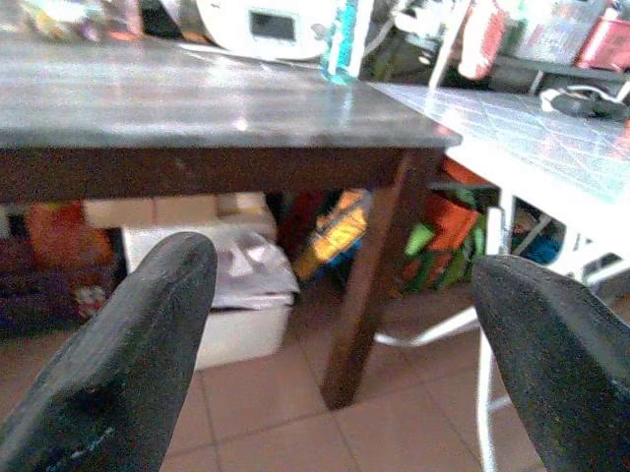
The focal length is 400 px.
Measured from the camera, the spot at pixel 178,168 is 18.0 in away.
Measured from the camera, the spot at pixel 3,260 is 35.0 in away.
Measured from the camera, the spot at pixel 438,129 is 22.6 in away.
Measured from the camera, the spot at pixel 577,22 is 37.7 in away.
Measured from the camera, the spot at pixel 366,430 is 36.4 in away.
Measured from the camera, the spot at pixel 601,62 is 42.3 in away.
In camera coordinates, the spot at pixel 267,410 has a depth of 36.3 in.
